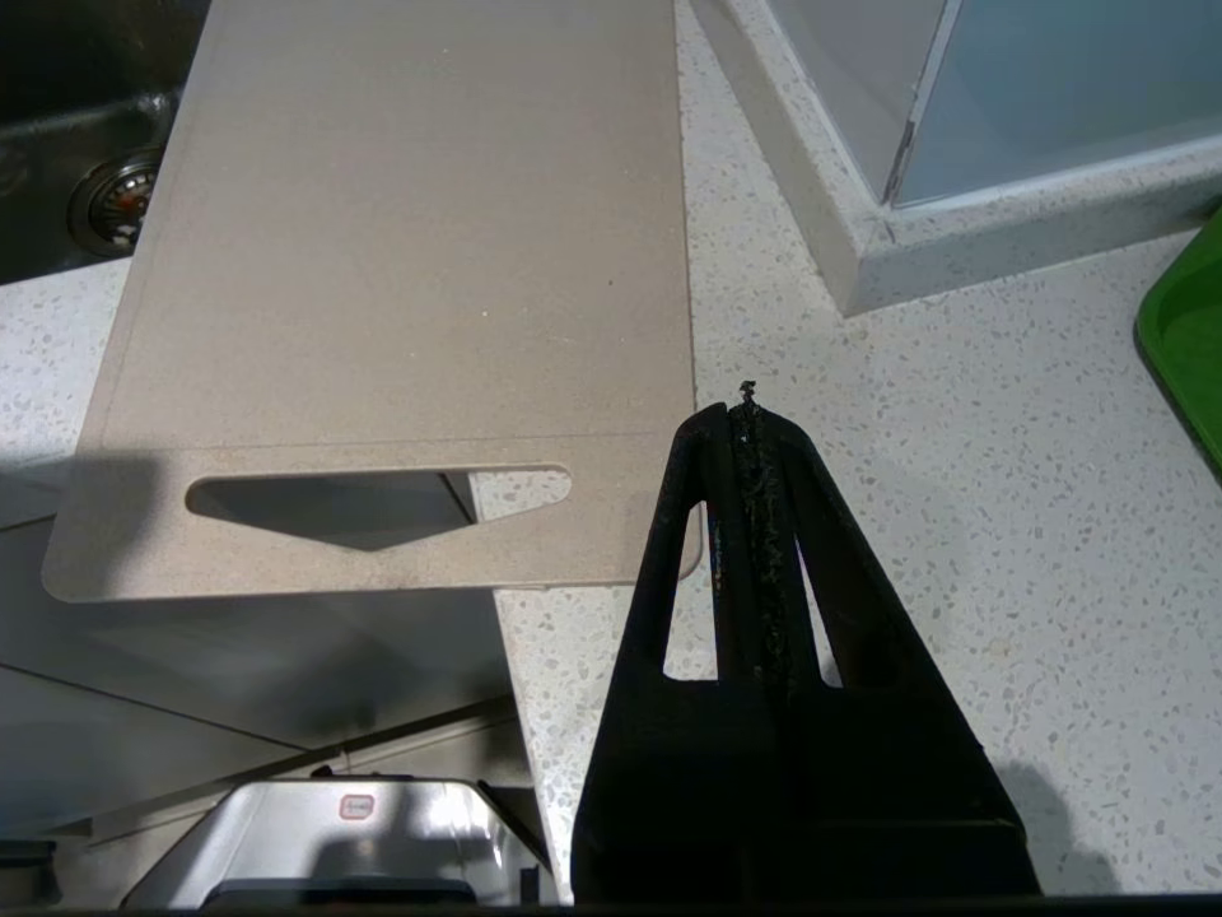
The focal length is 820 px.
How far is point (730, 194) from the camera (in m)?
0.400
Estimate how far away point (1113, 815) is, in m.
0.281
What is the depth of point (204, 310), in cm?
37.4
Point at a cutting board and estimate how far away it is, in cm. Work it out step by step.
Position in the image: (402, 282)
Edges: (121, 301), (689, 301)
Size in pixels = 689 − 121 = 568 px
True size ≈ 26.3 cm
Distance from the camera = focal length × true size ÷ size in pixels = 820 × 26.3 ÷ 568 = 38.0 cm
